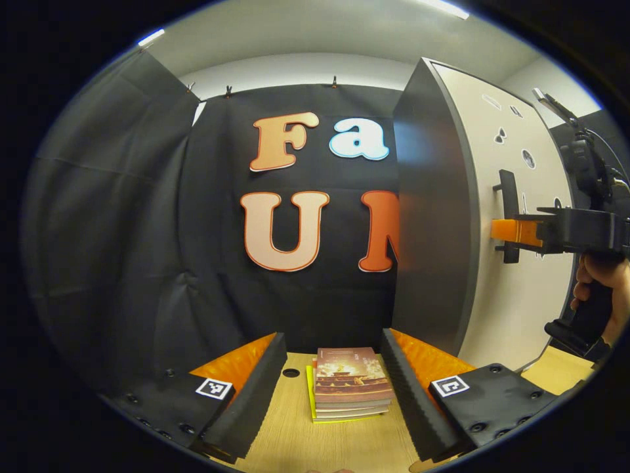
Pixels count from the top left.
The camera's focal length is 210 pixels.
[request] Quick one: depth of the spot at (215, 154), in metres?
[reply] The depth is 0.722 m.
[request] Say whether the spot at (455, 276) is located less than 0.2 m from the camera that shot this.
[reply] no
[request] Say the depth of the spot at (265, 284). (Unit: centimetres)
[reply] It's about 70.9 cm away.
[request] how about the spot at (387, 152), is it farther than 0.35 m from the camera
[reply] yes
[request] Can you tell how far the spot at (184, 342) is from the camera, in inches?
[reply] Estimated at 22.3 in.
